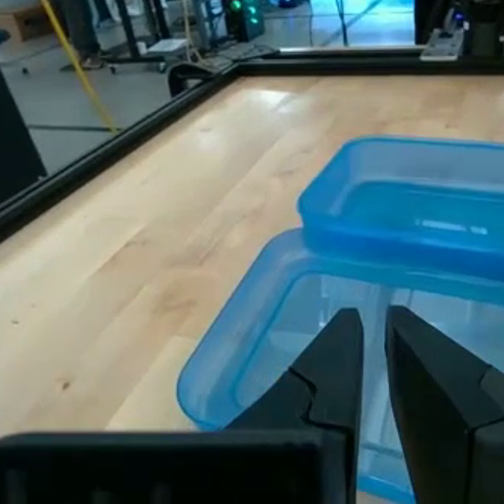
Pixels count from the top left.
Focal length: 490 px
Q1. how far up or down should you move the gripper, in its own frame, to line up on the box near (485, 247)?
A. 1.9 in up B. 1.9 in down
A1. B.

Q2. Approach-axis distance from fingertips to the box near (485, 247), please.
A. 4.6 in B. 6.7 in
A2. B.

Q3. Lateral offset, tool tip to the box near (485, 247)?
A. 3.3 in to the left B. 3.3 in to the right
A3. B.

